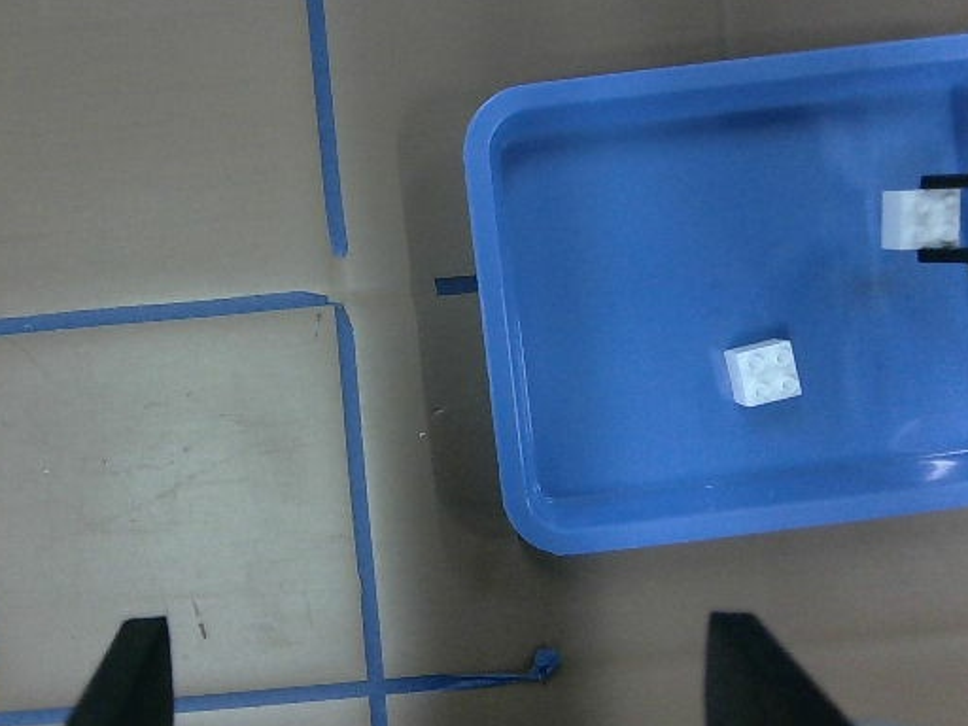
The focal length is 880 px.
Exercise: find the lateral displacement from the fingertips to the block at pixel 762,373.
[A] right by 0.208 m [B] left by 0.208 m
A
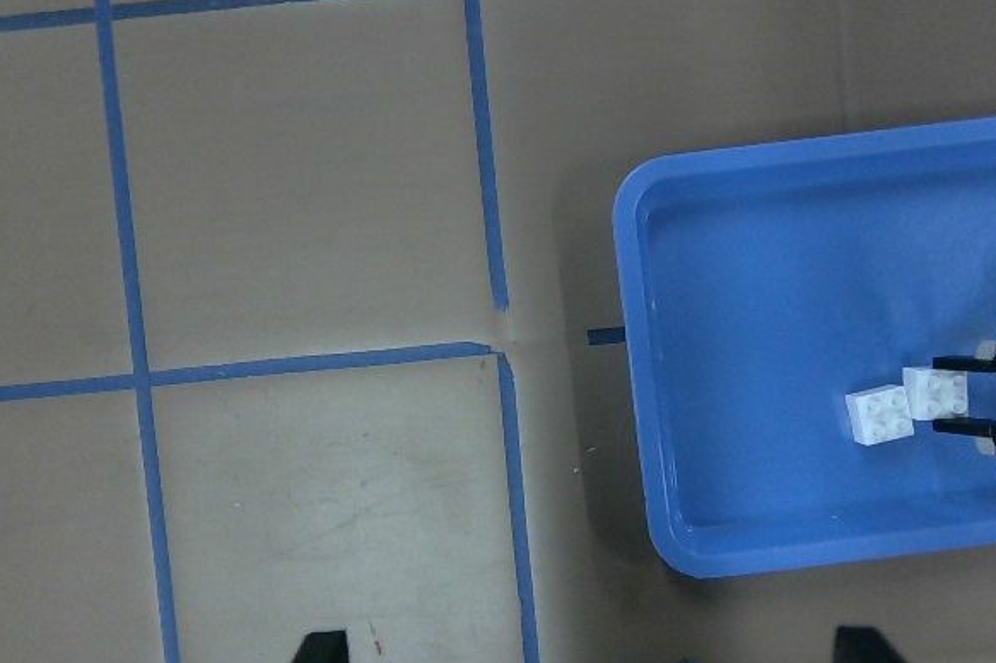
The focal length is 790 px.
Exercise: find the lateral displacement from the fingertips to the block at pixel 880,409.
[A] right by 0.207 m [B] left by 0.207 m
A
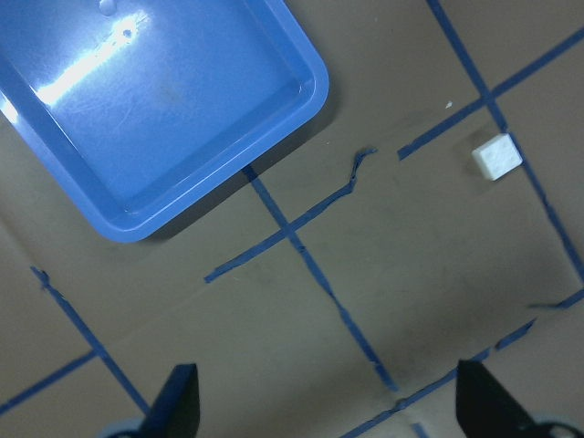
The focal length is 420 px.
Exercise: find the lateral displacement from the fingertips to the block at pixel 497,157.
[A] right by 0.187 m [B] left by 0.187 m
A
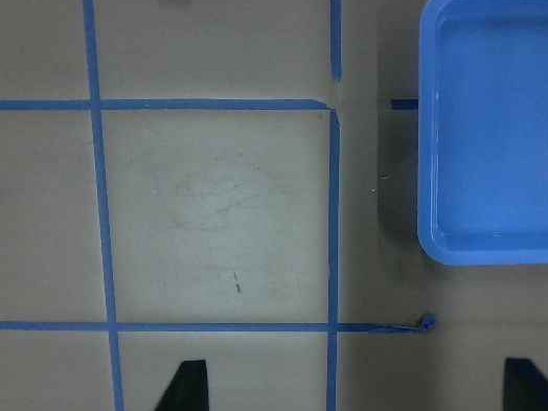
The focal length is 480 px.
Exercise: find the lateral displacement from the fingertips to the tray at pixel 534,154.
[A] left by 0.203 m [B] right by 0.203 m
B
